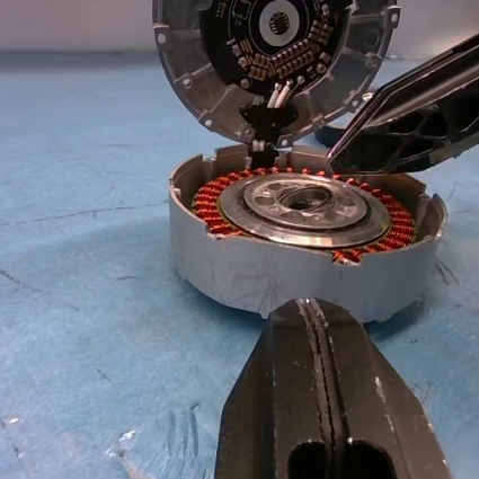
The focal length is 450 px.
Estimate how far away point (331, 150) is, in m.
0.148
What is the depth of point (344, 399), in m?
0.066
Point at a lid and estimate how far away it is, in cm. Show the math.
Position in the image: (241, 59)
Edge pixels: (166, 73), (375, 73)
Size in the image = 375 - 166 = 209 px
True size ~ 8.5 cm
Depth = focal length * true size / size in the image = 450 * 8.5 / 209 = 18.3 cm
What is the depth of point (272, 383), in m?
0.070
